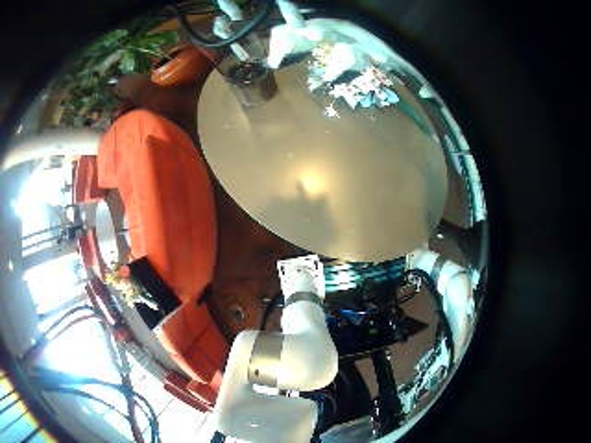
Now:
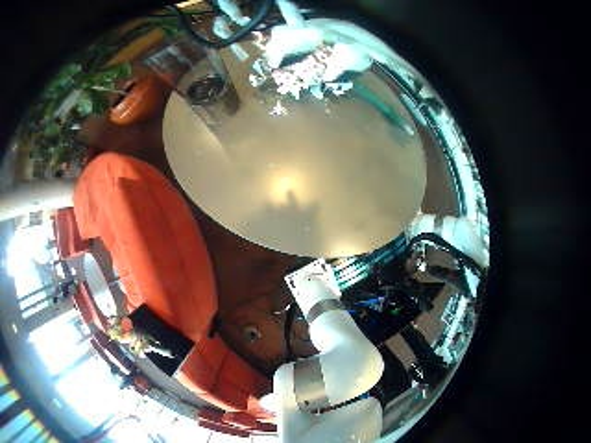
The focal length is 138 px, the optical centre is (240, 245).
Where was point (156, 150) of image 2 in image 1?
[189, 116]
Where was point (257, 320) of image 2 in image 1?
[245, 301]
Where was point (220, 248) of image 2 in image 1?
[229, 223]
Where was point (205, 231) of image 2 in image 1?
[218, 203]
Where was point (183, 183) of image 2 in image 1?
[206, 152]
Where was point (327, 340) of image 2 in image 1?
[295, 324]
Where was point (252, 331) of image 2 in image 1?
[237, 309]
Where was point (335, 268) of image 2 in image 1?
[326, 268]
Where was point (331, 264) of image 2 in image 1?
[324, 264]
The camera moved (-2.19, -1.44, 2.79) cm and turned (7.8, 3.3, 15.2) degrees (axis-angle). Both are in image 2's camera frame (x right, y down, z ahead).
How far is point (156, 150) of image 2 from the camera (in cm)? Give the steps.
Match in image 1: (189, 116)
Lens distortion: too large to triangulate
Depth by eye ≈ 111.7 cm
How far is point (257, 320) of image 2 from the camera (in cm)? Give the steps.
Match in image 1: (245, 301)
Lens distortion: small
Without the rotation = (245, 301) rotated by (-7.8, -3.3, -15.2) degrees = (255, 321)
Disparity in x = 255 - 257 = -2 px, too small to triangulate
Depth by eye ≈ 117.8 cm
